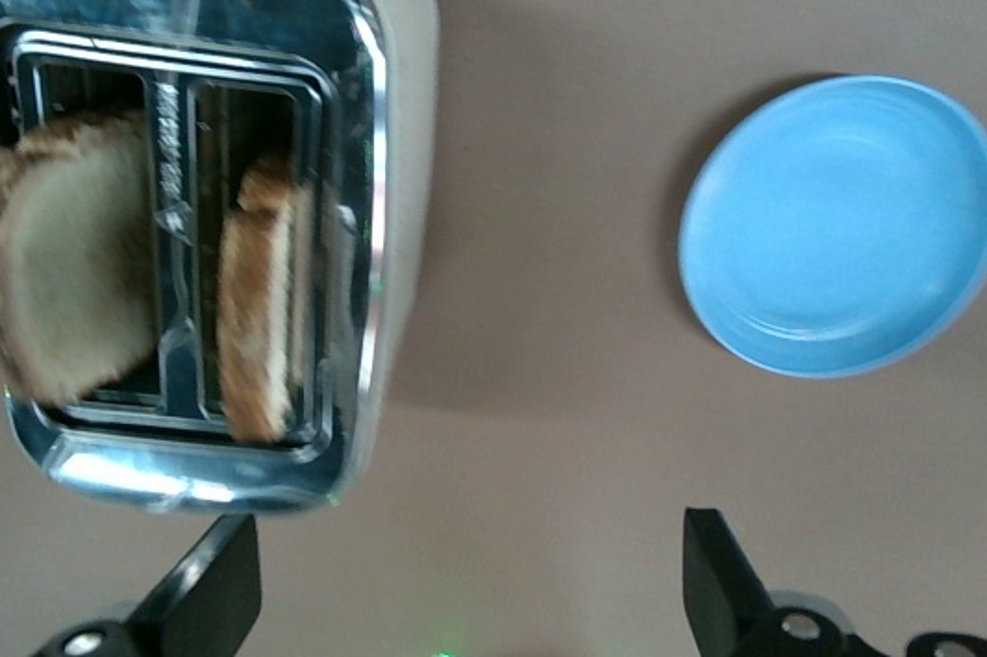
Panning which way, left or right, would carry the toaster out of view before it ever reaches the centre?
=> Right
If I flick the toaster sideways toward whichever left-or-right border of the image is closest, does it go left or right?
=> Left
